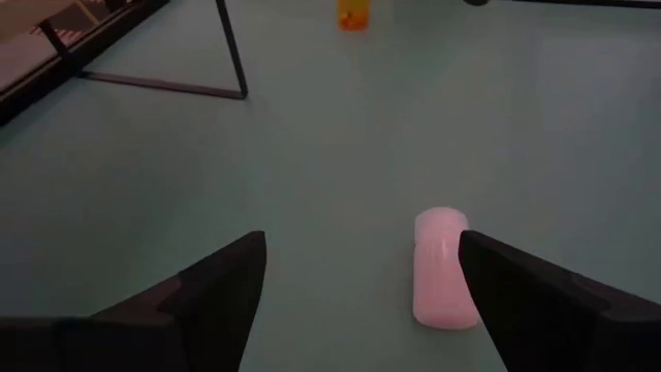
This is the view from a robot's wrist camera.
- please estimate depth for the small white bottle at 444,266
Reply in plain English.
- The depth of the small white bottle at 444,266 is 175 millimeters.
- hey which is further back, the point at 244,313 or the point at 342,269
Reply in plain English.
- Measured from the camera, the farther of the point at 244,313 and the point at 342,269 is the point at 342,269.
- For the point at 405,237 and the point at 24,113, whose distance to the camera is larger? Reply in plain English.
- Between the point at 405,237 and the point at 24,113, the object deeper in the scene is the point at 24,113.
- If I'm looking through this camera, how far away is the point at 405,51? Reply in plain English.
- The distance from the camera to the point at 405,51 is 365 millimeters.
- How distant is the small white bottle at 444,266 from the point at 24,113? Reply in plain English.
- The small white bottle at 444,266 lies at a distance from the point at 24,113 of about 406 millimeters.
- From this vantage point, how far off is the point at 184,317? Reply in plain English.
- The range from the camera to the point at 184,317 is 60 millimeters.
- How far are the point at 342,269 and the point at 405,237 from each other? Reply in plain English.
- The Euclidean distance from the point at 342,269 to the point at 405,237 measures 48 millimeters.
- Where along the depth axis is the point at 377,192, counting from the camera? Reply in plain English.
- The depth at the point at 377,192 is 246 millimeters.
